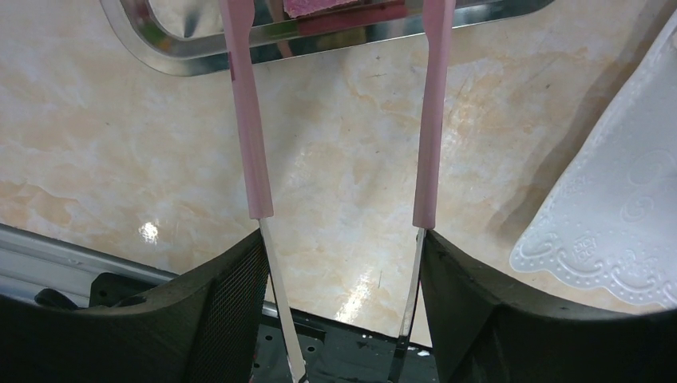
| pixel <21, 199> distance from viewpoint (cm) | 25 |
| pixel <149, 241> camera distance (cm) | 27 |
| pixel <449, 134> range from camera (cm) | 23 |
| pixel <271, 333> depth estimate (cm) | 31 |
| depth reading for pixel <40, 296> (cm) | 28 |
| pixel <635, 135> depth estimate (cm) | 23 |
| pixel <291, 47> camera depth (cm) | 20 |
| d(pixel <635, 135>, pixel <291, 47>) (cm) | 23 |
